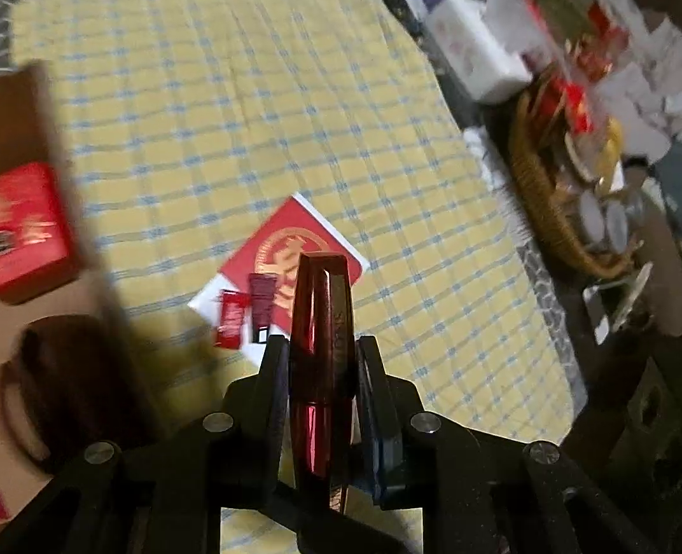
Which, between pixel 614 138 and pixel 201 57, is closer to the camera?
pixel 201 57

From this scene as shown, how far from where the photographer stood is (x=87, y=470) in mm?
60

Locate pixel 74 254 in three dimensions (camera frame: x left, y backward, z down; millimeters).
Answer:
(170, -210, -12)

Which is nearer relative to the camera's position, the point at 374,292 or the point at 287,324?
the point at 287,324

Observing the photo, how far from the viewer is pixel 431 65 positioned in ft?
1.655

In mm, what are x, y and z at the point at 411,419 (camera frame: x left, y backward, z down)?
(-16, -84, 32)

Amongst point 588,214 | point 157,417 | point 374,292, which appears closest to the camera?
point 157,417

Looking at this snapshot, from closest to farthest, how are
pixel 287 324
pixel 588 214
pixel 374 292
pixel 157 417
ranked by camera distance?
pixel 157 417
pixel 287 324
pixel 374 292
pixel 588 214

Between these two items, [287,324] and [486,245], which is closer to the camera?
[287,324]

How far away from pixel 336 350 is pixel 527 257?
19.33 inches

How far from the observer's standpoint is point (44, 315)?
9.17 inches

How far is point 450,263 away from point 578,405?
0.354 meters

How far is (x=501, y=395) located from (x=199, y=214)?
388mm

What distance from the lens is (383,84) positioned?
17.77 inches

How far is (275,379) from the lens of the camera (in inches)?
3.77

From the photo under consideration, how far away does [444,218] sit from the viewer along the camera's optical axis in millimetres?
447

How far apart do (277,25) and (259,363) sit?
382 mm

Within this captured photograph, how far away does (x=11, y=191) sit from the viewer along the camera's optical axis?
183mm

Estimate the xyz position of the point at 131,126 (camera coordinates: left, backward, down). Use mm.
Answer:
(185, -295, -131)

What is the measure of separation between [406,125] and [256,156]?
0.203 metres

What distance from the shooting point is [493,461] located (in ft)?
0.240

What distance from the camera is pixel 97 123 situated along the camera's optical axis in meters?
0.280

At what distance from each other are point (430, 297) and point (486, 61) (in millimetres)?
354
